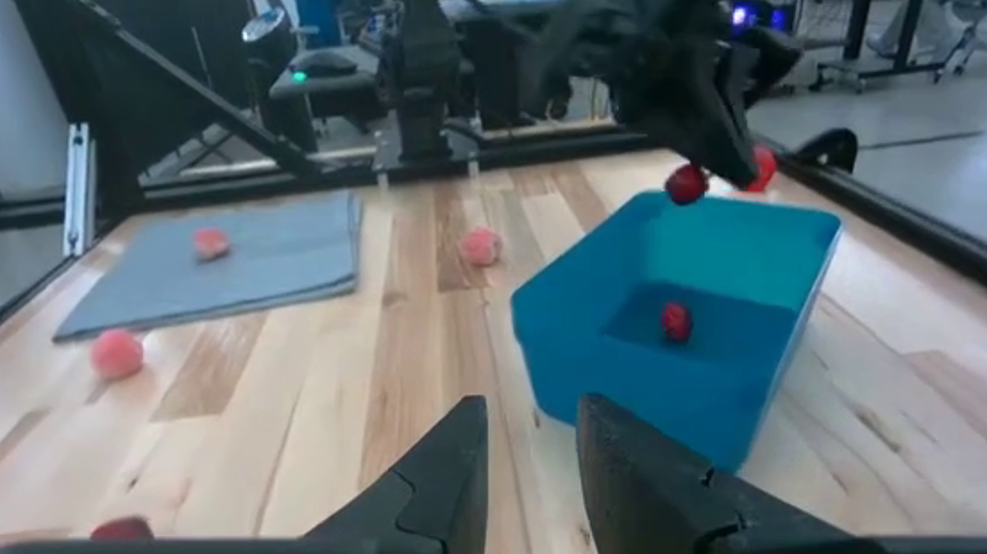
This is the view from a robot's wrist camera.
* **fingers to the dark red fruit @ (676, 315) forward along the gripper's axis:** 23cm
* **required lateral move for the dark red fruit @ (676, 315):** right
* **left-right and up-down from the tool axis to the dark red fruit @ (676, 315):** right: 11cm / down: 7cm
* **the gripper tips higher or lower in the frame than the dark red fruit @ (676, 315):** lower
